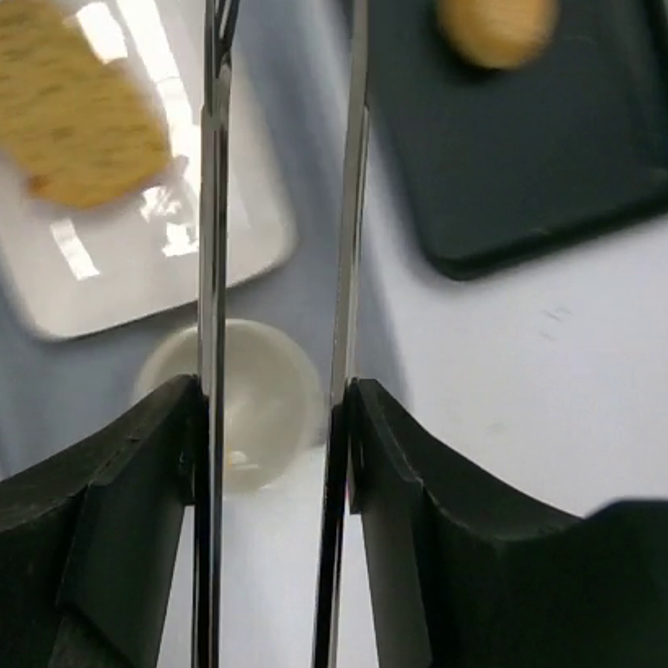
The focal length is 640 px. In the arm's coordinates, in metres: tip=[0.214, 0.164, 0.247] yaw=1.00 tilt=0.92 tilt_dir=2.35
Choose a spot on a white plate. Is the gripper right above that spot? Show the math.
White plate: pixel (85, 271)
Going straight down, the gripper lands at: (193, 352)
Error right in the image ≈ -0.054 m
Error up in the image ≈ 0.041 m
Image right, in the arm's axes = (cos(yaw), sin(yaw)) = (cos(1.00), sin(1.00)) = (0.540, 0.841)
Image up, in the arm's axes = (-sin(yaw), cos(yaw)) = (-0.841, 0.540)
Move = error right × image right + error up × image up = -0.054 × (0.540, 0.841) + 0.041 × (-0.841, 0.540) = (-0.064, -0.023) m
Target = tip + move = (0.214, 0.164) + (-0.064, -0.023) = (0.150, 0.141) m
Length of the move = √((-0.064)² + (-0.023)²) = 0.068 m
Lined up (within 0.02 m)? 0.068 ≥ 0.02, so no
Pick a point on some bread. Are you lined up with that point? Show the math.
Bread: pixel (500, 2)
Going straight down, the gripper lands at: (193, 352)
Error right in the image ≈ 0.186 m
Error up in the image ≈ 0.211 m
Image right, in the arm's axes = (cos(yaw), sin(yaw)) = (cos(1.00), sin(1.00)) = (0.540, 0.841)
Image up, in the arm's axes = (-sin(yaw), cos(yaw)) = (-0.841, 0.540)
Move = error right × image right + error up × image up = 0.186 × (0.540, 0.841) + 0.211 × (-0.841, 0.540) = (-0.077, 0.270) m
Target = tip + move = (0.214, 0.164) + (-0.077, 0.270) = (0.137, 0.434) m
Length of the move = √((-0.077)² + 0.270²) = 0.281 m
Lined up (within 0.02 m)? 0.281 ≥ 0.02, so no
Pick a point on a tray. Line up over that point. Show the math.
Tray: pixel (543, 157)
Going straight down, the gripper lands at: (193, 352)
Error right in the image ≈ 0.245 m
Error up in the image ≈ 0.130 m
Image right, in the arm's axes = (cos(yaw), sin(yaw)) = (cos(1.00), sin(1.00)) = (0.540, 0.841)
Image up, in the arm's axes = (-sin(yaw), cos(yaw)) = (-0.841, 0.540)
Move = error right × image right + error up × image up = 0.245 × (0.540, 0.841) + 0.130 × (-0.841, 0.540) = (0.023, 0.276) m
Target = tip + move = (0.214, 0.164) + (0.023, 0.276) = (0.237, 0.440) m
Length of the move = √(0.023² + 0.276²) = 0.277 m
Lined up before moving (within 0.02 m)? 0.277 ≥ 0.02, so no
